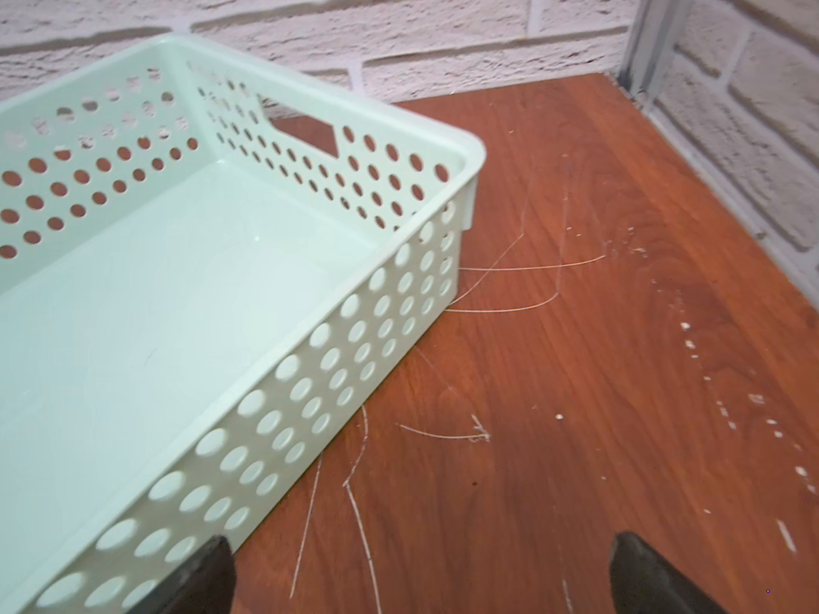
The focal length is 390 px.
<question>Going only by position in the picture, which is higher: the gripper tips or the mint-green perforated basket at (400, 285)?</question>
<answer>The mint-green perforated basket at (400, 285).</answer>
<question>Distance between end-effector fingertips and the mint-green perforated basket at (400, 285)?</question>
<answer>Approximately 10 cm.</answer>
